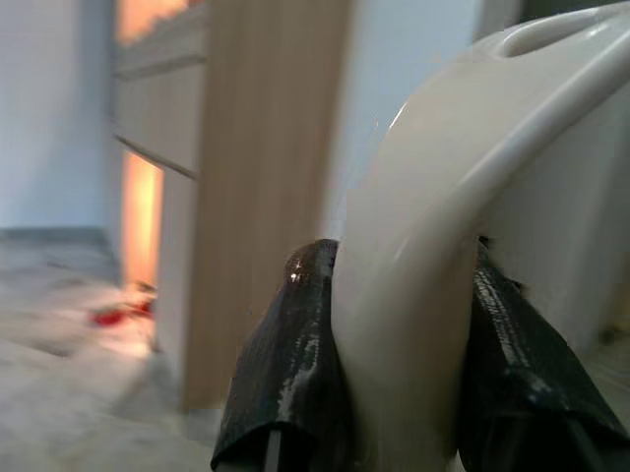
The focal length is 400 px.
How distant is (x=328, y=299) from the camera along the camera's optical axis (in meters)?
0.06

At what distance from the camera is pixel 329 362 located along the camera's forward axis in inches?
2.20

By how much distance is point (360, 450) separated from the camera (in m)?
0.06

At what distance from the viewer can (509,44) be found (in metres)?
0.07

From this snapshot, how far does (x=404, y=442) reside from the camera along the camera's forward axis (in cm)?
6.2

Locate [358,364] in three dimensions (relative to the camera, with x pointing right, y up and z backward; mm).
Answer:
(6, -20, -58)

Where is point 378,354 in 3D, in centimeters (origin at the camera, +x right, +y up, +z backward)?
(0.9, -1.8, -5.6)

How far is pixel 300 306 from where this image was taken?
0.06 meters

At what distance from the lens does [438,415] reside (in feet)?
0.20

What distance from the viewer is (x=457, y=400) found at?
6.3 centimetres

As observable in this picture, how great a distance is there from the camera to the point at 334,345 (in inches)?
2.30
